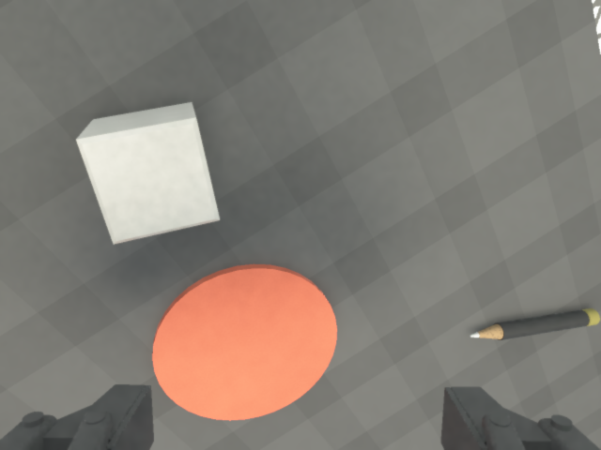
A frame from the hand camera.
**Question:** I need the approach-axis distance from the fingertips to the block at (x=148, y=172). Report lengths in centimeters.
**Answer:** Roughly 1.9 centimeters

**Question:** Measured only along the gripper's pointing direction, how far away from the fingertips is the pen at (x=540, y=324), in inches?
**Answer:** Roughly 4.7 inches

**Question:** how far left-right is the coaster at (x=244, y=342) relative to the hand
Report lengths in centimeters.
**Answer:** Left 2.5 centimeters

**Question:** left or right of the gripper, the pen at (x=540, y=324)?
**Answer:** Right

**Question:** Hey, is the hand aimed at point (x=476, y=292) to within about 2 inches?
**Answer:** Nope

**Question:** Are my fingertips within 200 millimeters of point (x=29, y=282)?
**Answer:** Yep

